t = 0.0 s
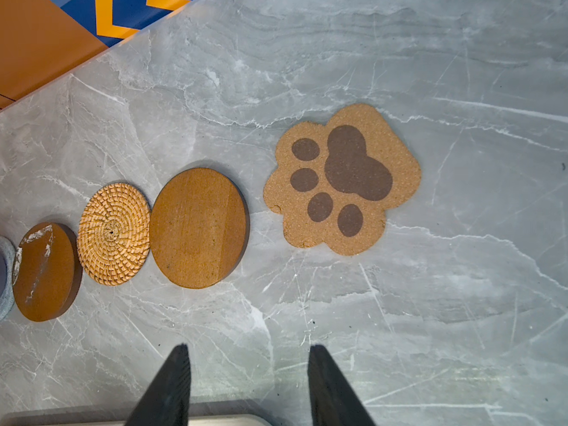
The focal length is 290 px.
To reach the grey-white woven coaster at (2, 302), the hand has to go left.
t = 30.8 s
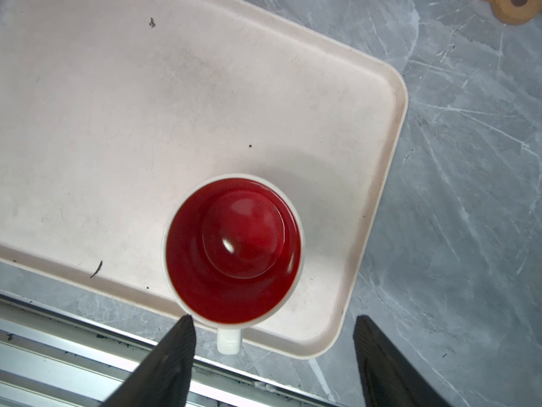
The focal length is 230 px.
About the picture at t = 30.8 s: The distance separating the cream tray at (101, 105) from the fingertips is 9.4in.
